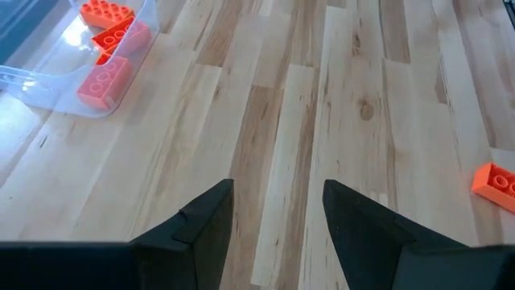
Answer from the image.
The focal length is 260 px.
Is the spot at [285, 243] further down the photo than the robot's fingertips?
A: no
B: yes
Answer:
B
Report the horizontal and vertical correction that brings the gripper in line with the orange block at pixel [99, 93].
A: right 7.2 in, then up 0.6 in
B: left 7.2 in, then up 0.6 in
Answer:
B
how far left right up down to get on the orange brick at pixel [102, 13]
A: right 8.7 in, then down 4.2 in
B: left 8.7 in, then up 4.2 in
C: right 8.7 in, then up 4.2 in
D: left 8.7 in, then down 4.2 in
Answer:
B
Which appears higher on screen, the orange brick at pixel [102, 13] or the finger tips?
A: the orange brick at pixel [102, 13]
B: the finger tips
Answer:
A
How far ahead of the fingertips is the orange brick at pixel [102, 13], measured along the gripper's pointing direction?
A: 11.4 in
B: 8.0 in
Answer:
A
